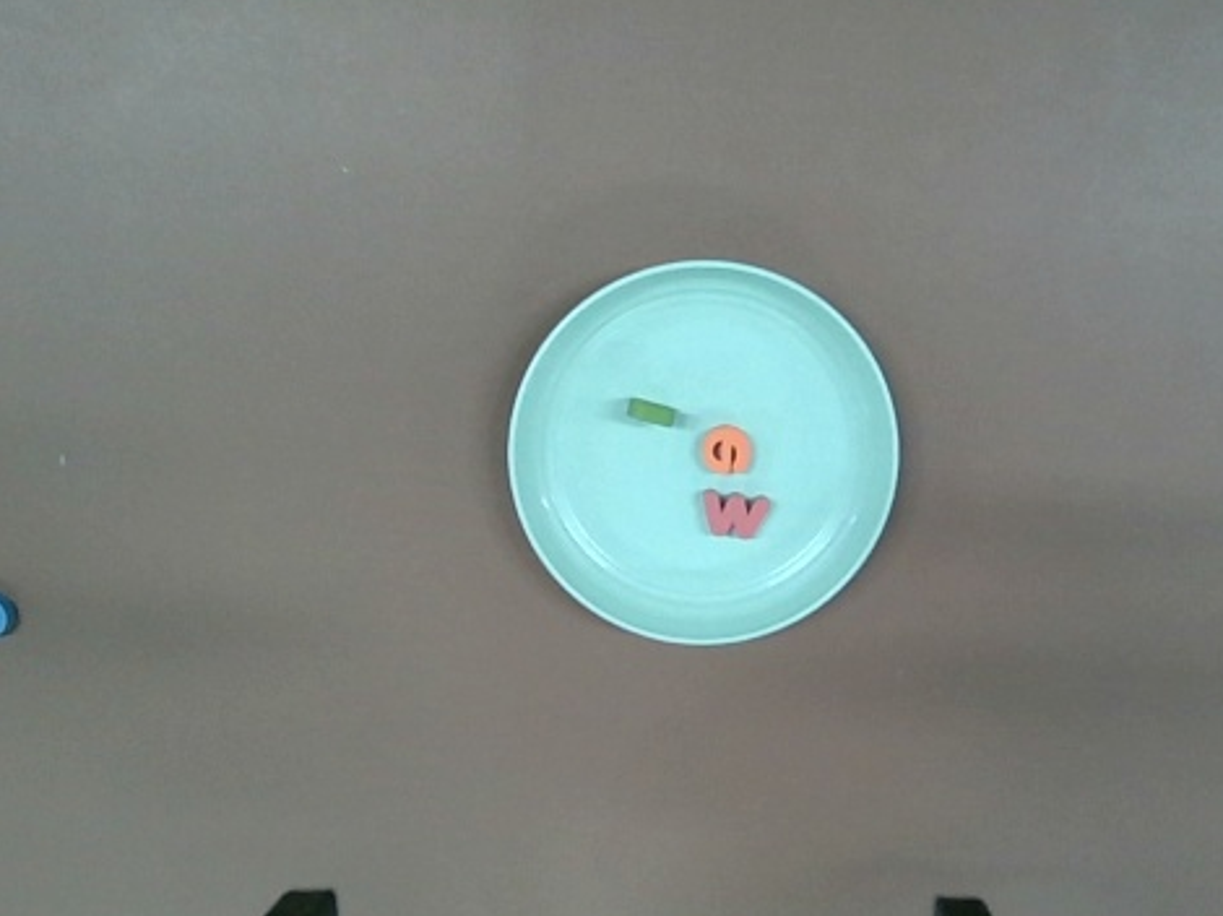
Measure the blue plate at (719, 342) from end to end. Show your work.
True size ≈ 19.8 cm
Endpoints: (508, 452), (896, 452)
Size in pixels = 896 - 508 = 388 px
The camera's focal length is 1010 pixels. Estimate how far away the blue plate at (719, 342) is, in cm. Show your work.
Distance from the camera = focal length × true size / size in pixels = 1010 × 19.8 / 388 = 51.5 cm
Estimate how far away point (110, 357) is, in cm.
51.1
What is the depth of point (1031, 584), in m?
0.568
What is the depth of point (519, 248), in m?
0.503
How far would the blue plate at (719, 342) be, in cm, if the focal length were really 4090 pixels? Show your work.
Distance from the camera = focal length × true size / size in pixels = 4090 × 19.8 / 388 = 208.7 cm
